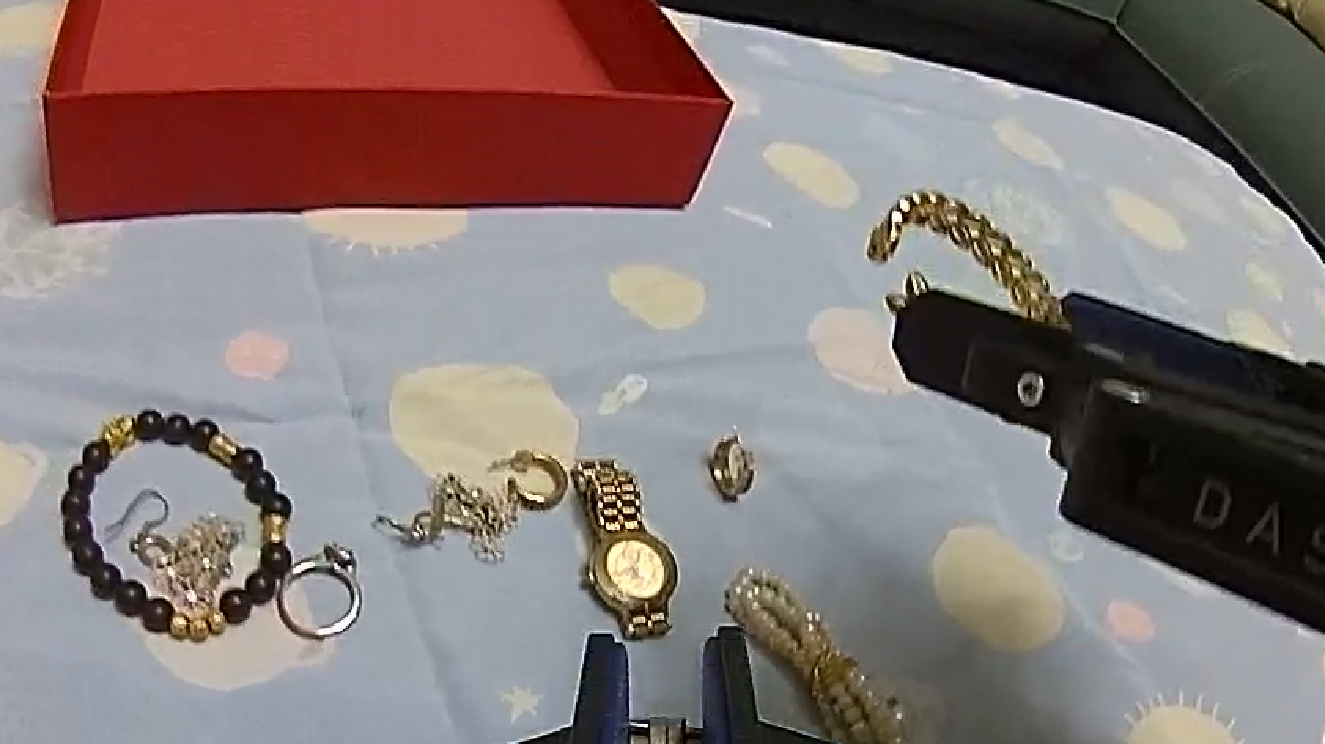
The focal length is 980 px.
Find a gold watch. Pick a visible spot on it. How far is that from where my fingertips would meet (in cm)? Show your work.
Where the fingertips would meet: at (672, 680), depth ≈ 13.1 cm
Gold watch: at (630, 571), depth ≈ 24.8 cm
Forward = object depth - fingertip depth = 24.8 - 13.1 = 11.7 cm
Right of the fingertips ≈ -1.1 cm
Down from the fingertips ≈ 0.3 cm
Distance = √(forward² + right² + down²) = √(11.7² + (-1.1)² + 0.3²) = 11.8 cm
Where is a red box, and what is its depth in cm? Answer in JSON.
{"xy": [279, 32], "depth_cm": 38.0}
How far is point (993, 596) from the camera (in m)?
0.290
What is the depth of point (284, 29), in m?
0.382
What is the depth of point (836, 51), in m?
0.540
